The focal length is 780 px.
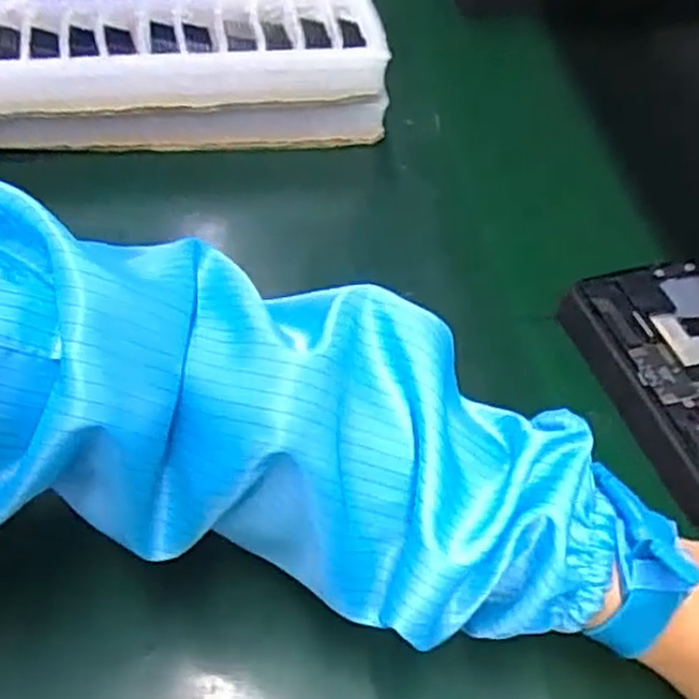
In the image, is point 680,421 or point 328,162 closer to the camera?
point 680,421

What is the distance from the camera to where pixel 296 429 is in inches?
9.72

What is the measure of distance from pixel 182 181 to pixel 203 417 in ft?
1.122

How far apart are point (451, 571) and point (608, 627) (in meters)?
0.079

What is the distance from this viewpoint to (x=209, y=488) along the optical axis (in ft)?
0.847

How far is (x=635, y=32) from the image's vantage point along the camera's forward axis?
2.582 feet

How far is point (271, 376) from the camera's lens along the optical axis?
25.0 centimetres

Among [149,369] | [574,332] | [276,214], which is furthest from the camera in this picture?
[276,214]

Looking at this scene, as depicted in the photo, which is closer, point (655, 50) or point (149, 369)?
point (149, 369)

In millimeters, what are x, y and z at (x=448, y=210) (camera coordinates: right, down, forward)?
(71, -101, 595)

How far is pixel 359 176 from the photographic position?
0.579m

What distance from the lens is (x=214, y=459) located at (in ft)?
0.834

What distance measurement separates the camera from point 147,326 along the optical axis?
24.2 cm

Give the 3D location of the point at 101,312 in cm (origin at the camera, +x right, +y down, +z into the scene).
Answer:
(-7.5, -1.1, 23.1)

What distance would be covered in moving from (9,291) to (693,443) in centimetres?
32.6

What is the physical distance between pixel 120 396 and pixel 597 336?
0.941ft

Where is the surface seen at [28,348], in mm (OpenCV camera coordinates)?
(-99, 0, 232)

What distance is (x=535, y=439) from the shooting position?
0.895ft

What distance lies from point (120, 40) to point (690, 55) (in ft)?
1.891

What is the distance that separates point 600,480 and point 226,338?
15.4cm

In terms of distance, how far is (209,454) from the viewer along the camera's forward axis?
0.837 feet

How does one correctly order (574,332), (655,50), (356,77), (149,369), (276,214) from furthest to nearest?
(655,50) > (276,214) > (356,77) > (574,332) > (149,369)

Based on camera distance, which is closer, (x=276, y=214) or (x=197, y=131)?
(x=197, y=131)
